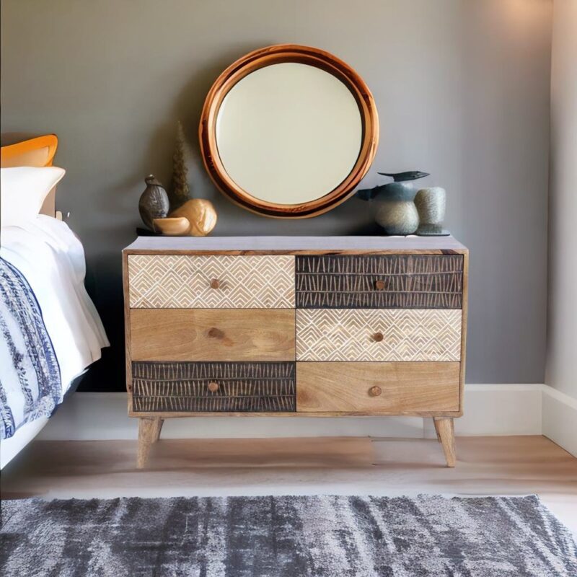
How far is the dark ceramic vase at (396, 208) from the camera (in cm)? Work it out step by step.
Opposite edges: (396, 182), (396, 235)
Real size ≈ 18.0 cm
Size in pixels = 235 − 182 = 53 px
Focal length ≈ 580 px
Distance from the camera = focal length × real size ÷ size in pixels = 580 × 18.0 ÷ 53 = 197.0 cm
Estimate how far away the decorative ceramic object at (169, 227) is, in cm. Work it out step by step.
Opposite edges: (154, 225), (190, 224)
Real size ≈ 12.0 cm
Size in pixels = √((190 − 154)² + (225 − 224)²) = 36 px
Distance from the camera = focal length × real size ÷ size in pixels = 580 × 12.0 ÷ 36 = 193.3 cm
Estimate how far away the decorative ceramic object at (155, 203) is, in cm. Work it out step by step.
Opposite edges: (160, 183), (147, 228)
Real size ≈ 15.9 cm
Size in pixels = √((160 − 147)² + (228 − 183)²) = 47 px
Distance from the camera = focal length × real size ÷ size in pixels = 580 × 15.9 ÷ 47 = 196.2 cm
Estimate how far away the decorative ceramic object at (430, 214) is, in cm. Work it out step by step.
Opposite edges: (429, 187), (431, 235)
Real size ≈ 16.6 cm
Size in pixels = √((431 − 429)² + (235 − 187)²) = 48 px
Distance from the camera = focal length × real size ÷ size in pixels = 580 × 16.6 ÷ 48 = 200.6 cm
